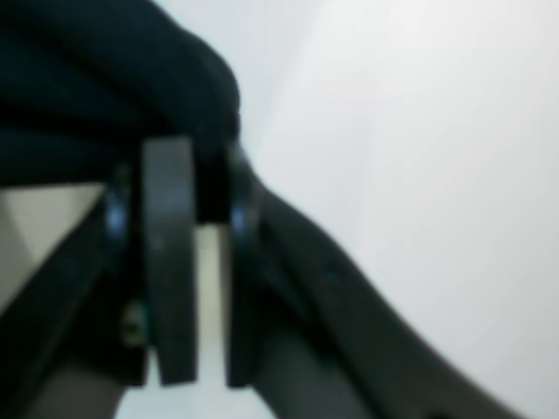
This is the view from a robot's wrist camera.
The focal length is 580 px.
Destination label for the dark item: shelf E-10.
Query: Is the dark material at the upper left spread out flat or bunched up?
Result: Bunched up
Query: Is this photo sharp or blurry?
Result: Very blurry
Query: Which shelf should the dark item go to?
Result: The dark item should go to shelf E-10.
Query: camera to point column 508, row 329 distance pls
Use cm.
Result: It's about 35.7cm away.
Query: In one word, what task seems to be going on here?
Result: Folding
Query: Does the gap between the lens and point column 63, row 262 exceed 4.1cm?
Result: yep
Query: camera to the table at column 528, row 162 distance pls
Use cm.
Result: Approximately 35.9cm.
